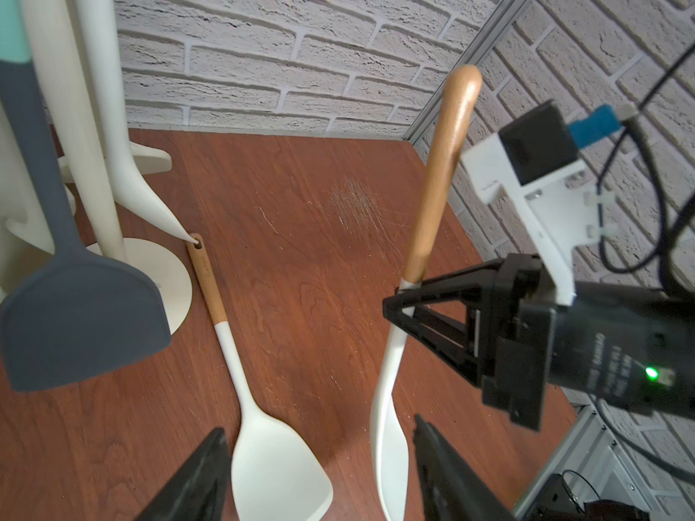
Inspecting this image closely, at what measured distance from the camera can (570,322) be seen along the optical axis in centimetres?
16.7

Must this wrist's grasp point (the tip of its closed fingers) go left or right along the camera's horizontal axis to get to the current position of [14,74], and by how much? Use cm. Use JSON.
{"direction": "left", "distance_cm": 9.9}

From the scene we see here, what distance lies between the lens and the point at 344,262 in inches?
19.72

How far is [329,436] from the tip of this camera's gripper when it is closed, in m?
0.310

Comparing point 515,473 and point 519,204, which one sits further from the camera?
point 515,473

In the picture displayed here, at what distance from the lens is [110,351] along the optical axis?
20.3cm

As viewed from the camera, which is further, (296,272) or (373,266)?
(373,266)

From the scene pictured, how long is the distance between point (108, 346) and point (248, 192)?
0.318 meters

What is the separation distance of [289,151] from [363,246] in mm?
227

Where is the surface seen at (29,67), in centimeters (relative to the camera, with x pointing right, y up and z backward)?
(-10.5, 6.0, -9.0)

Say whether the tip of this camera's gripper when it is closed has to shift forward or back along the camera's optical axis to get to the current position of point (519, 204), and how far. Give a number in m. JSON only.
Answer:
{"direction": "forward", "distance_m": 0.065}

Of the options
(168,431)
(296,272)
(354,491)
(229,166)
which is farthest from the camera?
(229,166)

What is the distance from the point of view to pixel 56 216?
0.129 meters

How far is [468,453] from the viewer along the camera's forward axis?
453 millimetres

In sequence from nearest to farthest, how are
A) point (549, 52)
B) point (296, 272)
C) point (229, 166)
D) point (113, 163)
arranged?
point (113, 163) → point (296, 272) → point (229, 166) → point (549, 52)

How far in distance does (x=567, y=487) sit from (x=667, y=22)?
690 millimetres

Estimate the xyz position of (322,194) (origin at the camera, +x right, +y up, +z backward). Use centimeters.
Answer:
(-5.1, 11.6, -55.2)

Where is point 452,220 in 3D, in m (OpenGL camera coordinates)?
(0.246, 0.087, -0.723)

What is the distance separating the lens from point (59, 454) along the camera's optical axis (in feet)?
0.796

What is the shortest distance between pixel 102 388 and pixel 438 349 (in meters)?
0.329

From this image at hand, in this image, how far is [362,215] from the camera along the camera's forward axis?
578 mm

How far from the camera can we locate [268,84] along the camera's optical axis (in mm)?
519

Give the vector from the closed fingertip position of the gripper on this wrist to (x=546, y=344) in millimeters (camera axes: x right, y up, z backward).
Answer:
(110, 12, -66)

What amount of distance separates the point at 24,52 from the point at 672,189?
29.15 inches

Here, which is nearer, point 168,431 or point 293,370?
point 168,431

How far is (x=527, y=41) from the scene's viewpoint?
609mm

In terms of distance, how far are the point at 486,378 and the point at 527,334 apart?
0.124 ft
